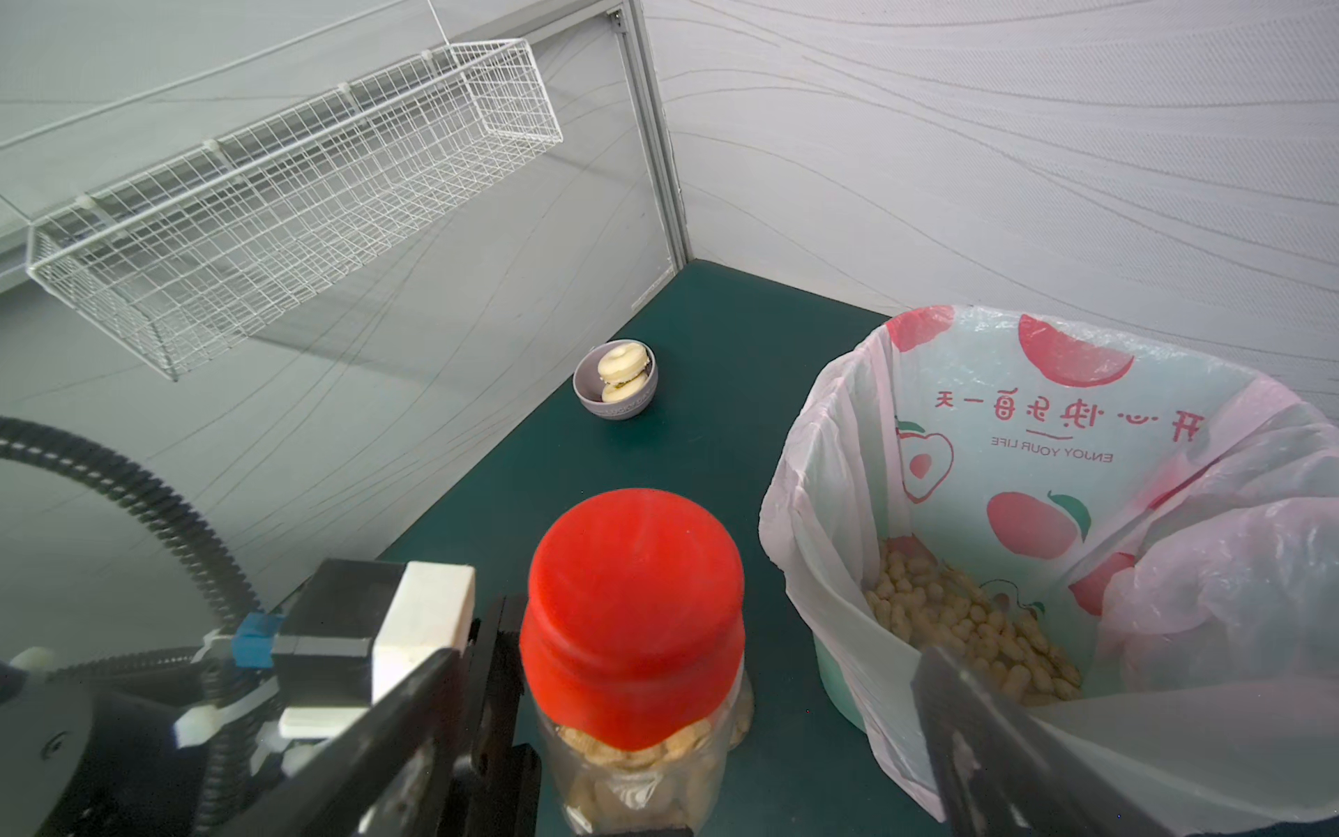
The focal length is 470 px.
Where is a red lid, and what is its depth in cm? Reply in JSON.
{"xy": [676, 637], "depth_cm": 12.2}
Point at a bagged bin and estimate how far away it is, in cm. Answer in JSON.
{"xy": [1099, 466], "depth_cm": 29.4}
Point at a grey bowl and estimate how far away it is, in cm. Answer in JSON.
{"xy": [588, 385], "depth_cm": 66.8}
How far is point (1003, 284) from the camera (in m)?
0.582
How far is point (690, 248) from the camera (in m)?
0.904
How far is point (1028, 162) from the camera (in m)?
0.490
